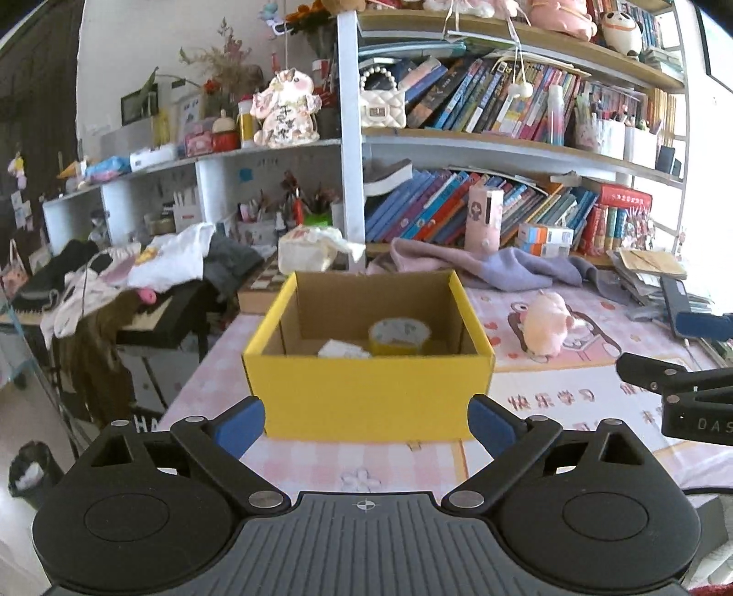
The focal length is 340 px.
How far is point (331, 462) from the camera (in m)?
0.34
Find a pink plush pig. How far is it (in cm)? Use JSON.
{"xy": [548, 321], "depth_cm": 44.8}
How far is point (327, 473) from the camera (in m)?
0.32
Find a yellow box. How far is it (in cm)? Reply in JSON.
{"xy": [383, 398], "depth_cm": 32.2}
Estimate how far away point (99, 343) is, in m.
0.55
